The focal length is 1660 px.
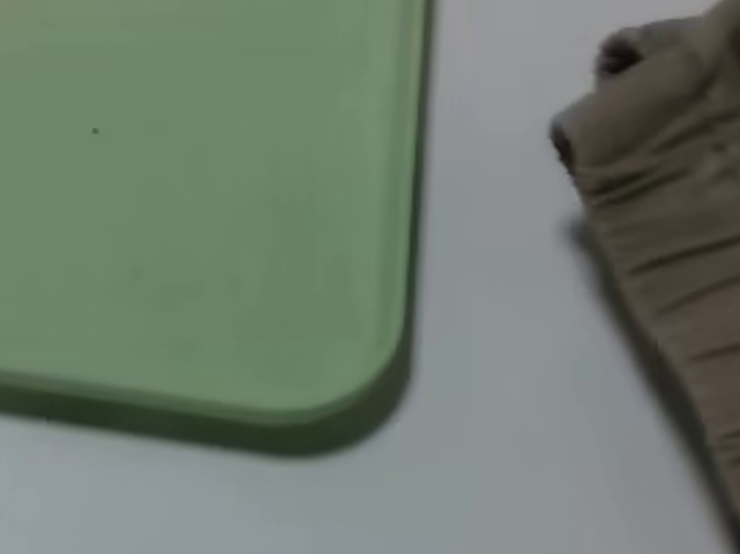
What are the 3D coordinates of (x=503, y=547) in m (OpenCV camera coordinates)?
(0.032, 0.064, 0.395)

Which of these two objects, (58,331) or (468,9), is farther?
(468,9)

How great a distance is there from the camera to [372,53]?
47.6 cm

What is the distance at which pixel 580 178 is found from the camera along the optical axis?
42.4 cm

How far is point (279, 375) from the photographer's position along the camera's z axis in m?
0.408

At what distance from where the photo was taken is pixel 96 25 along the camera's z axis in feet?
1.523

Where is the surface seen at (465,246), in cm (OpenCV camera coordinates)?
(2.5, -0.8, 44.6)

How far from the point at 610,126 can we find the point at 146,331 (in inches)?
4.97

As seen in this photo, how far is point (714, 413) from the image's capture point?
40.1cm

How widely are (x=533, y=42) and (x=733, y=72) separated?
7.1 cm

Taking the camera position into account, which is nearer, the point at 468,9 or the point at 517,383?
the point at 517,383

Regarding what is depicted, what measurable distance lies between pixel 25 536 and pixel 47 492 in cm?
1.2

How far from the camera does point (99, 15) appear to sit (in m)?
0.466

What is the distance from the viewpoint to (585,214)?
0.424 meters

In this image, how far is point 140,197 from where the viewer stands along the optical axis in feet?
1.419

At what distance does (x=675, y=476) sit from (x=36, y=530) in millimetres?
157

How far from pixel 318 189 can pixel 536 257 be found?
6.1 cm

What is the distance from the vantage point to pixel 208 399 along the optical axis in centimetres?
39.6

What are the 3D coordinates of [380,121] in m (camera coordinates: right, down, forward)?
(0.003, -0.042, 0.462)
